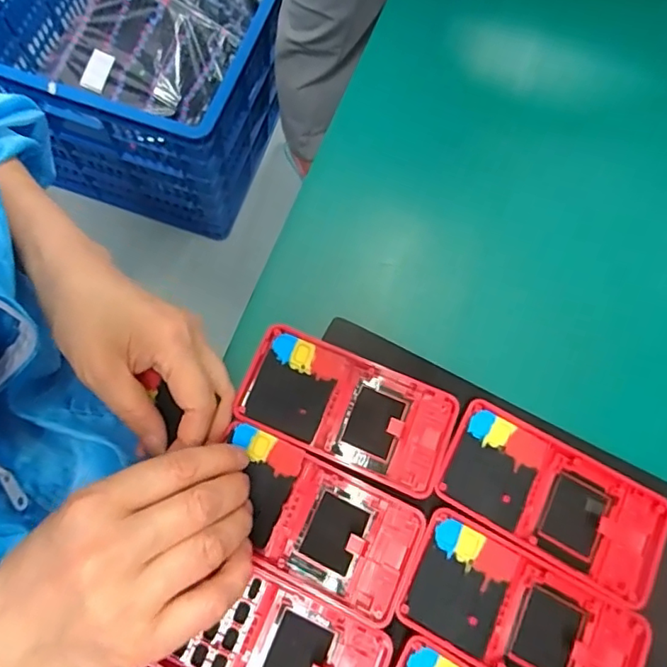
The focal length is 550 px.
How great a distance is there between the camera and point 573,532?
0.327 metres

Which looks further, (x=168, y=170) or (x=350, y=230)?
(x=168, y=170)

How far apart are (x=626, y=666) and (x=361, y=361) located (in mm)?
207

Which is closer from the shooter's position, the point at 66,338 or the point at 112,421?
the point at 66,338

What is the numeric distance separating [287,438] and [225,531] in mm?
65

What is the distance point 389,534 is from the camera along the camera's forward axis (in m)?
0.312

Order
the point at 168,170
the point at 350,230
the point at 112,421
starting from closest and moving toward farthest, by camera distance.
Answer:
the point at 112,421
the point at 350,230
the point at 168,170

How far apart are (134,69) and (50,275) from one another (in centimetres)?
78.0

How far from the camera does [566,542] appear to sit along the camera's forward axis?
1.066 feet

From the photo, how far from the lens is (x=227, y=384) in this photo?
1.043ft

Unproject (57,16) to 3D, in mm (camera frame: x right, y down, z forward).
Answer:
(-552, -635, 1021)

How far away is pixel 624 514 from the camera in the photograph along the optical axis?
0.328 metres

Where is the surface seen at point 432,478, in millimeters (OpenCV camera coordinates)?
(55, 80, 319)

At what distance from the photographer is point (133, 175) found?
986 millimetres

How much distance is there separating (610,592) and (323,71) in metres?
0.812

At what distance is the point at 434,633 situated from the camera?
0.299 meters

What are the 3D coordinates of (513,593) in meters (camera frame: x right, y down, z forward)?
(0.096, 0.138, 0.311)

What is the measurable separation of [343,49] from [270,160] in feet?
1.827

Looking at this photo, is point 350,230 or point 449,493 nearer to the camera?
point 449,493

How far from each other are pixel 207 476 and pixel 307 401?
7.7 centimetres

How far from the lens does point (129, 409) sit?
0.298 meters

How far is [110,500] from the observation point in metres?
0.246

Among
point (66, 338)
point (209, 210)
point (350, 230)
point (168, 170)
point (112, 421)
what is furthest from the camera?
point (209, 210)
